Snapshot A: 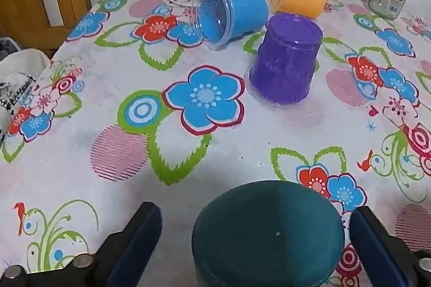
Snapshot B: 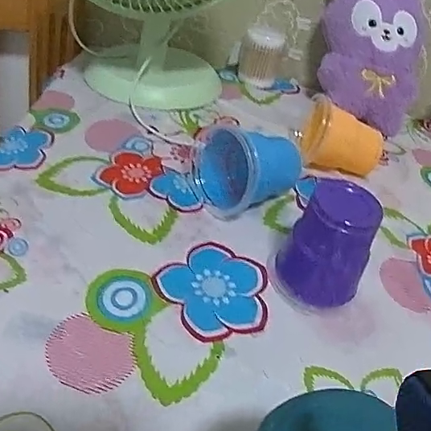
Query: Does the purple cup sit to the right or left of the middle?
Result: right
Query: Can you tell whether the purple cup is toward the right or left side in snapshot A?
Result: right
